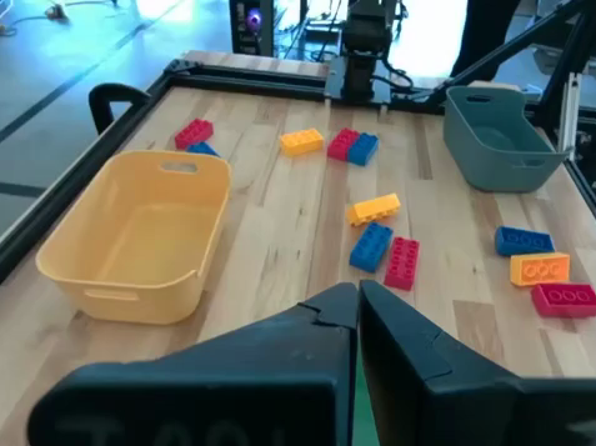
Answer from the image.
Should you shift left or right to be lined up with the small orange block at 544,267?
Right

Gripper pointing at the blue block at 369,250 with under 2 inches of offset from its axis? Return a boolean.
False

Relative to my fingertips, how far to the side is the orange bin at 128,250?
9.1 inches to the left

How far ahead of your fingertips is the orange bin at 128,250, counting only the way the gripper faces?
13.0 inches

distance from fingertips to the red block at 399,279?
13.8 inches

